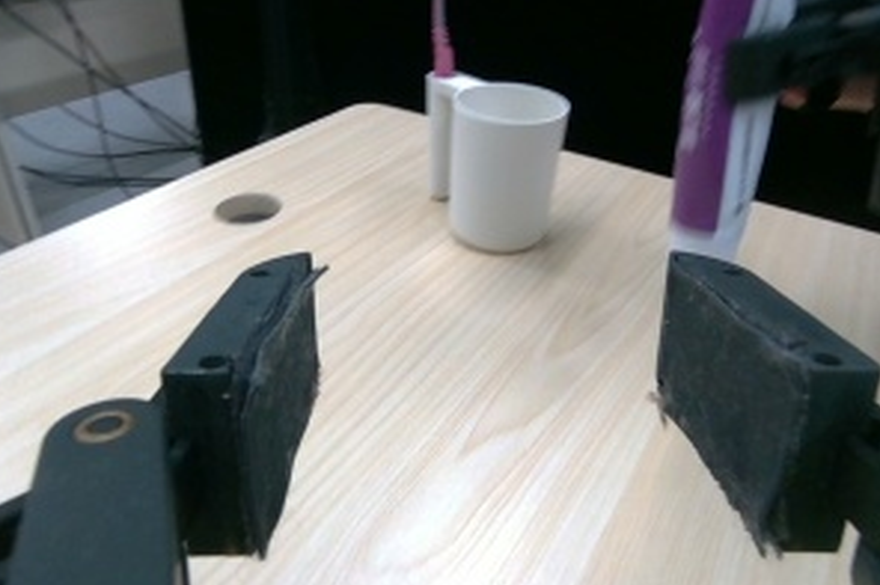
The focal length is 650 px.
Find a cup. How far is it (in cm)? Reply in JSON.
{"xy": [495, 158], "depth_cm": 39.9}
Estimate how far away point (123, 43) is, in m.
1.57
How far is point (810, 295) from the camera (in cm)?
41.8
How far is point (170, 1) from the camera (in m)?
1.62
